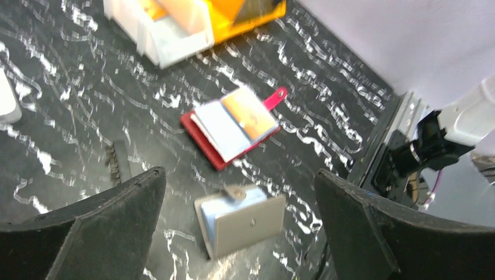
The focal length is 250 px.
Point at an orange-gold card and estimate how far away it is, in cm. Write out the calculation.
Pixel: (241, 102)
Edges: (232, 91), (266, 132)
Span in pixels = sqrt((266 - 232)^2 + (132 - 91)^2) = 53 px
True span: about 9.1 cm
Distance from the camera = focal length * true span / span in pixels = 250 * 9.1 / 53 = 42.9 cm
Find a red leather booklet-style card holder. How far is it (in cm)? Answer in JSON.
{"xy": [272, 101], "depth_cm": 48.4}
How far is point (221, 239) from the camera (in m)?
0.301
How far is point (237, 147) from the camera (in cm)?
39.6
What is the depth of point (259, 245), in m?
0.364
